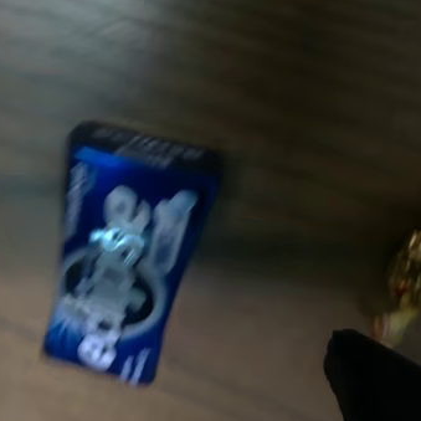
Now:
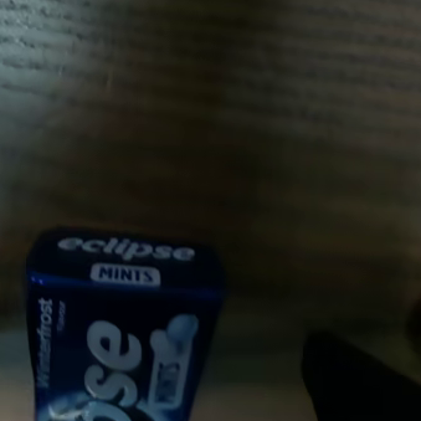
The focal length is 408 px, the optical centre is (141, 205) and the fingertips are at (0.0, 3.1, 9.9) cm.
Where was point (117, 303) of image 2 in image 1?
[136, 174]
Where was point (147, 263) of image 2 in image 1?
[162, 152]
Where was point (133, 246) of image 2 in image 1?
[155, 141]
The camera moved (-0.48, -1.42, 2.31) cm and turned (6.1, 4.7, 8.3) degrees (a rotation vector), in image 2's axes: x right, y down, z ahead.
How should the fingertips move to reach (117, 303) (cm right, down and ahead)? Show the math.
Match in image 1: (136, 174)
Lens distortion: small
Corrected for the turn = (136, 174) rotated by (-6.1, -4.7, -8.3) degrees = (101, 221)
Parallax in y = 221 − 303 = -82 px
Pixels from centre = 221 − 205 = 16 px
Depth = (focal length × move down − pixels from centre × move ahead) / parallax = (408 × (-1.42) − 16 × 2.31) / (-82) = (-579.36 − 36.96) / (-82) = -616.32 / (-82) = 7.5 cm
Right of the camera = (x − centre x) × depth / focal length = (117 − 141) × 7.5 / 408 = -0.4 cm
Down from the camera = (y − centre y) × depth / focal length = (303 − 205) × 7.5 / 408 = 1.8 cm
Offset = (right, down, depth) − fingertips = (-0.4, 1.8, 7.5) − (0.0, 3.1, 9.9) = (-0.4, -1.3, -2.4) cm
Between the fingers? no
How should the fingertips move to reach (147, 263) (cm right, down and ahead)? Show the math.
Match in image 1: (162, 152)
Lens distortion: small
Corrected for the turn = (162, 152) rotated by (-6.1, -4.7, -8.3) degrees = (124, 196)
Parallax in y = 196 − 263 = -67 px
Pixels from centre = 196 − 205 = -9 px
Depth = (focal length × move down − pixels from centre × move ahead) / parallax = (408 × (-1.42) − (-9) × 2.31) / (-67) = (-579.36 − (-20.79)) / (-67) = -558.57 / (-67) = 8.3 cm
Right of the camera = (x − centre x) × depth / focal length = (147 − 141) × 8.3 / 408 = 0.1 cm
Down from the camera = (y − centre y) × depth / focal length = (263 − 205) × 8.3 / 408 = 1.2 cm
Offset = (right, down, depth) − fingertips = (0.1, 1.2, 8.3) − (0.0, 3.1, 9.9) = (0.1, -1.9, -1.6) cm
Between the fingers? no
